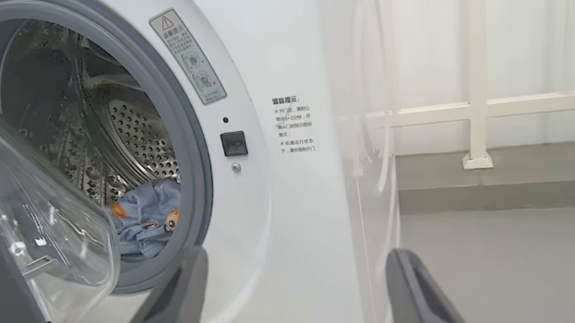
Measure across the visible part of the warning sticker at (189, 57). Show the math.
Actual size ≈ 8.3 cm
Edges: (160, 14), (218, 100)
Size in pixels = √((218 - 160)² + (100 - 14)²) = 104 px
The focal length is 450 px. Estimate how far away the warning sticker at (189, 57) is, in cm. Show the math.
Distance from the camera = focal length · actual size / size in pixels = 450 · 8.3 / 104 = 35.9 cm
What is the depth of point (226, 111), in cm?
39.7
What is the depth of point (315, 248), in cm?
41.6
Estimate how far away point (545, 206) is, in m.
1.116
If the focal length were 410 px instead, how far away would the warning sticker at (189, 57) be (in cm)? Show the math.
Distance from the camera = focal length · actual size / size in pixels = 410 · 8.3 / 104 = 32.7 cm
